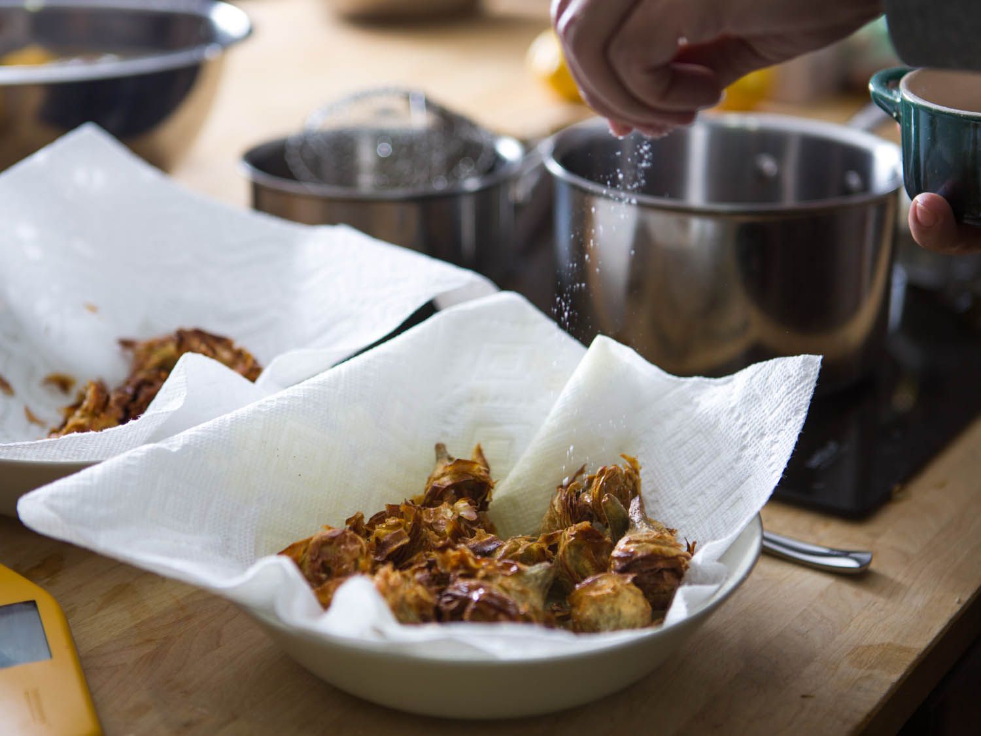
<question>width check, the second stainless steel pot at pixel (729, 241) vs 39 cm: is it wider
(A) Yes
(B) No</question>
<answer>(B) No</answer>
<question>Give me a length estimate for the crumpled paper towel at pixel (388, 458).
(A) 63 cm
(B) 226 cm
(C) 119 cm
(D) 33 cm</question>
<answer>(D) 33 cm</answer>
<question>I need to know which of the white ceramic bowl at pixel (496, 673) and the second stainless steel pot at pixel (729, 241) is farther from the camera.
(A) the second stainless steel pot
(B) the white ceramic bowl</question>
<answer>(A) the second stainless steel pot</answer>
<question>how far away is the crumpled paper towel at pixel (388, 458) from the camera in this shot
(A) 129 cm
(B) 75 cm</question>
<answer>(B) 75 cm</answer>
